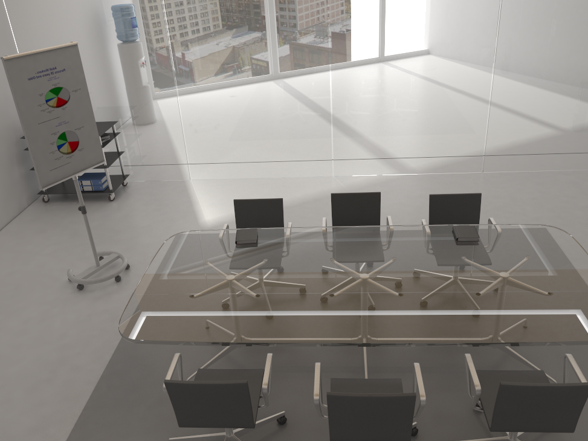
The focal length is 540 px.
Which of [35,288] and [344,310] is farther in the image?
[35,288]

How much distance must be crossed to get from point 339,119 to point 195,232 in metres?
3.00

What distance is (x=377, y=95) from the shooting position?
6.39m

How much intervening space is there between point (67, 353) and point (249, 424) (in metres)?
1.99

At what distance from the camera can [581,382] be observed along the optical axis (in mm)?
2730

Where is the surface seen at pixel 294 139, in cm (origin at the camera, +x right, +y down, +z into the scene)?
(1, -101, 672)

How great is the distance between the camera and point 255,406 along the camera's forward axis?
9.81 ft

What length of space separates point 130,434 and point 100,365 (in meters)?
0.77

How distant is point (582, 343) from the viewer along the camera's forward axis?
9.45 feet

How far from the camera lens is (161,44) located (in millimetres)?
6289

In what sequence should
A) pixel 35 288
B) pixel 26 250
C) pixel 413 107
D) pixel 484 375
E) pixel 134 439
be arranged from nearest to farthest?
pixel 484 375 → pixel 134 439 → pixel 35 288 → pixel 26 250 → pixel 413 107

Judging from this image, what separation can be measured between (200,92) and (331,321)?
423 cm

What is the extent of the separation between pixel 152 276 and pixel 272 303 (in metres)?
0.92

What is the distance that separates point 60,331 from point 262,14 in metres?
3.96

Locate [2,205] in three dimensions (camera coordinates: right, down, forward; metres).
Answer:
(-3.33, -0.17, 6.14)

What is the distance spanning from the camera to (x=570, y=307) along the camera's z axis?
3.14 m

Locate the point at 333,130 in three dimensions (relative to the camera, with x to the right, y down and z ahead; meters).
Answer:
(0.49, -1.11, 6.63)

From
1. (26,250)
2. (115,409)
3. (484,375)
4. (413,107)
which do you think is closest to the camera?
(484,375)

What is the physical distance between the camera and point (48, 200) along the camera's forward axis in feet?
22.0

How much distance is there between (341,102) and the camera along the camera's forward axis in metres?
6.46

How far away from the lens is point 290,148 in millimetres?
6778

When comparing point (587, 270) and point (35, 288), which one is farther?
point (35, 288)

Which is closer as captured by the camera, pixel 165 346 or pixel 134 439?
pixel 134 439
